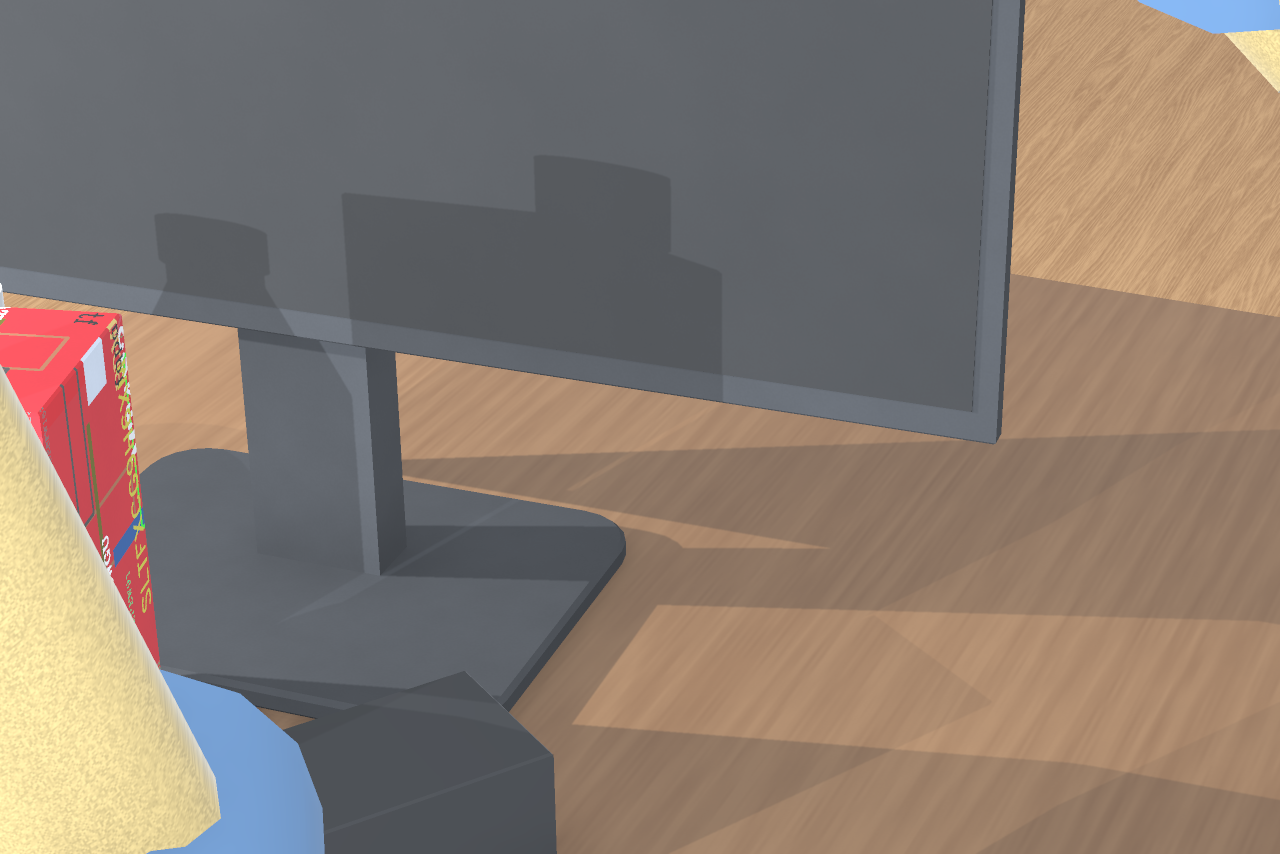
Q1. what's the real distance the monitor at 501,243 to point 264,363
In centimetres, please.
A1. 12.8 cm

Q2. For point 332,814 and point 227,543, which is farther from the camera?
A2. point 227,543

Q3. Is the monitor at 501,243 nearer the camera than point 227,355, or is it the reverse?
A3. the monitor at 501,243

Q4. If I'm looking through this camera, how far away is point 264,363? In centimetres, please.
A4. 102.6 cm

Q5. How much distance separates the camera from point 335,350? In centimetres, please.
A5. 101.1 cm

